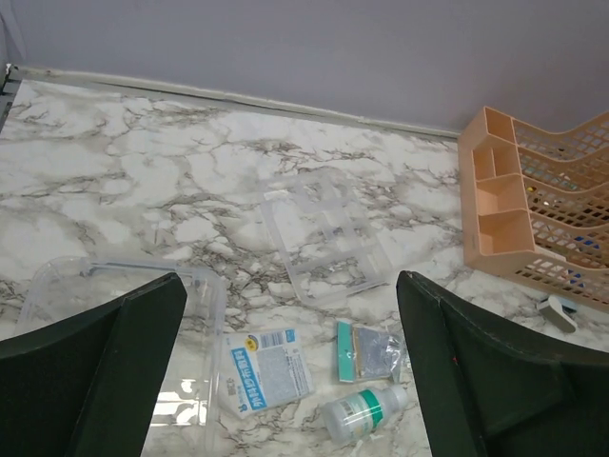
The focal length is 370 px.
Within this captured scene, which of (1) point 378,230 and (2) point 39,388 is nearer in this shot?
(2) point 39,388

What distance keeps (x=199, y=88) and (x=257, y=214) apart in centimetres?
27.5

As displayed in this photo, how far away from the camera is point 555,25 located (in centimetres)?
61.5

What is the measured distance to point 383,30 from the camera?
599 millimetres

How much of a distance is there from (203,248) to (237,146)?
0.198 meters

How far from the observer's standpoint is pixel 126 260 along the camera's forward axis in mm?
469

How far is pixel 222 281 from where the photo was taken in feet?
1.616

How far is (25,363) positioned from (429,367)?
0.102m

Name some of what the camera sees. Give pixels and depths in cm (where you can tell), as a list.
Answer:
- kit (269, 372): 43.6 cm
- clear divided tray (324, 239)

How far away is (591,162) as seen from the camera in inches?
27.41

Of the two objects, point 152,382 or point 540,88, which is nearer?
point 152,382

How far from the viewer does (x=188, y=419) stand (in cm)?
40.3

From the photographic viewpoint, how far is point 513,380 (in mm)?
69

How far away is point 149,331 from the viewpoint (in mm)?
116

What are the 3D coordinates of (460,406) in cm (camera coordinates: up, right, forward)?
(-4.3, 3.8, 9.3)

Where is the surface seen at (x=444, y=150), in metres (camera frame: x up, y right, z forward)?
(0.171, 0.283, 0.770)

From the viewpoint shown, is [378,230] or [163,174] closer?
[163,174]

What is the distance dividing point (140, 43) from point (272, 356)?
1.695 ft
